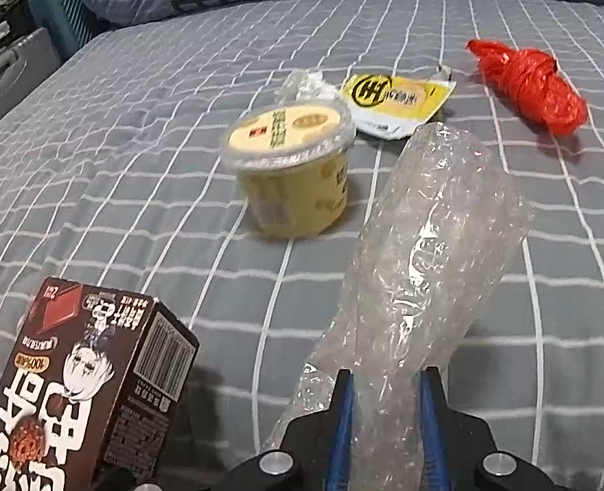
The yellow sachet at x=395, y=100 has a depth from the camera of 356 mm.
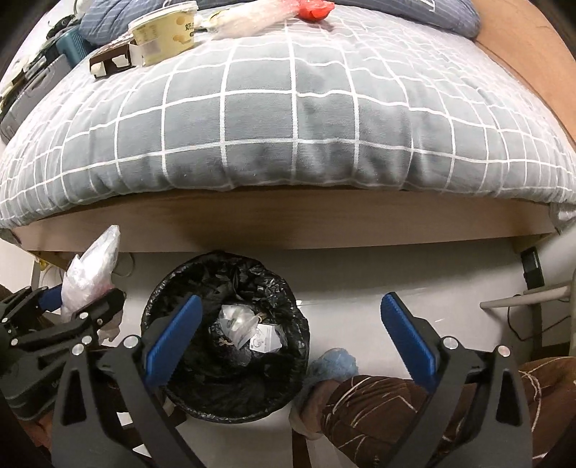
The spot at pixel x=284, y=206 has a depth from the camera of 235 mm.
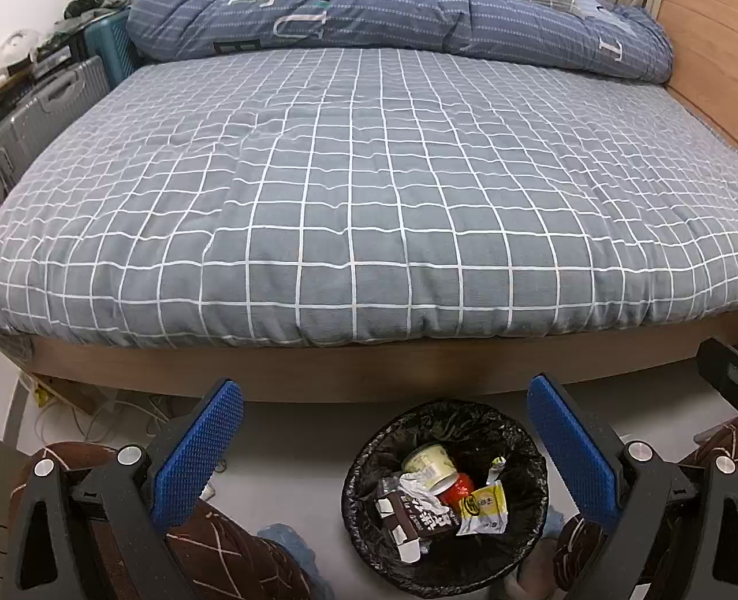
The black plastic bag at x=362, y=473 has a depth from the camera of 444 mm.
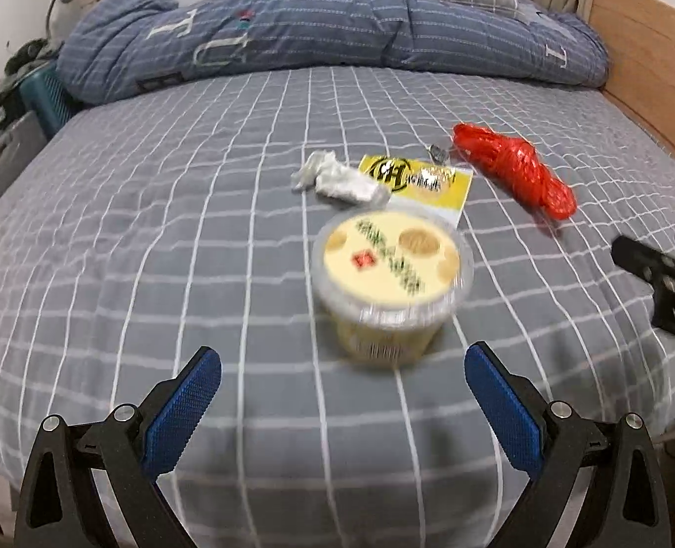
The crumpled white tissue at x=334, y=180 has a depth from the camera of 262 mm.
